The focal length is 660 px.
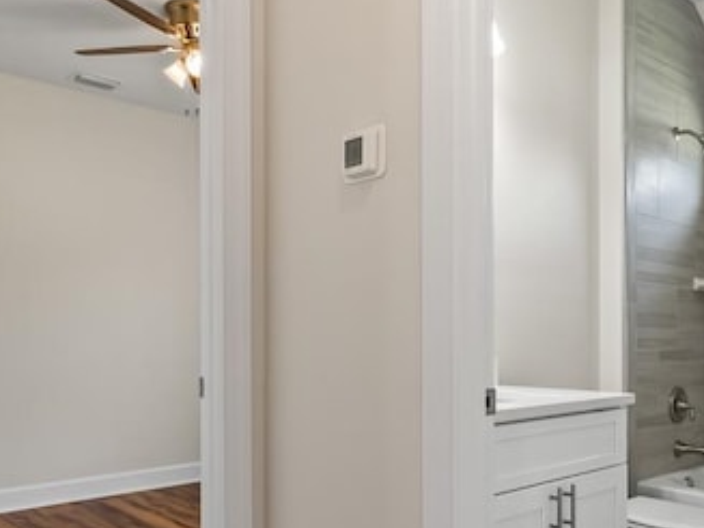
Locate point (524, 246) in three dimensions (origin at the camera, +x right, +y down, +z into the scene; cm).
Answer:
(71, -7, 265)

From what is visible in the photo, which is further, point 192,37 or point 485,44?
point 192,37

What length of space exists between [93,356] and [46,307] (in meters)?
0.44

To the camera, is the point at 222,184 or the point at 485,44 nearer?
the point at 485,44

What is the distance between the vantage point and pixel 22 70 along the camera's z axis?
433cm

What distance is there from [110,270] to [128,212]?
1.41 ft

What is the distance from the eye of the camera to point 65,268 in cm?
450

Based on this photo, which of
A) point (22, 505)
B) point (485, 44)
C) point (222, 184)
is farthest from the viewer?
point (22, 505)

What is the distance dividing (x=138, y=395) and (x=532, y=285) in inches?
124

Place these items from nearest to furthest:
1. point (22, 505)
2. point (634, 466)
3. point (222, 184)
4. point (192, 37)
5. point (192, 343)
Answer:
point (222, 184), point (634, 466), point (192, 37), point (22, 505), point (192, 343)

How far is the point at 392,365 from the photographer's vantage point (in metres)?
1.47

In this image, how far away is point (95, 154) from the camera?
15.4 feet

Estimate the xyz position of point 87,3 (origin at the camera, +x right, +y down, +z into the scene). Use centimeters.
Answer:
(-125, -123, 344)

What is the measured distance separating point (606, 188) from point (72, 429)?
3621mm

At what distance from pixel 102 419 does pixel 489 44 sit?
397cm

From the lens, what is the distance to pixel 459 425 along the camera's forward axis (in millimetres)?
1319

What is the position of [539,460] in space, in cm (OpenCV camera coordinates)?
(52, 54, 173)

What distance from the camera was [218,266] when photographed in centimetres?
181

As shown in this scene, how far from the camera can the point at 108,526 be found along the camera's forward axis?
374 cm

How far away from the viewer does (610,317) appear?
2853 millimetres

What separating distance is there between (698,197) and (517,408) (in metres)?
2.33

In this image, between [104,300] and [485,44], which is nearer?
[485,44]

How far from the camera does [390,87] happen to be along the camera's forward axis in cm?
155
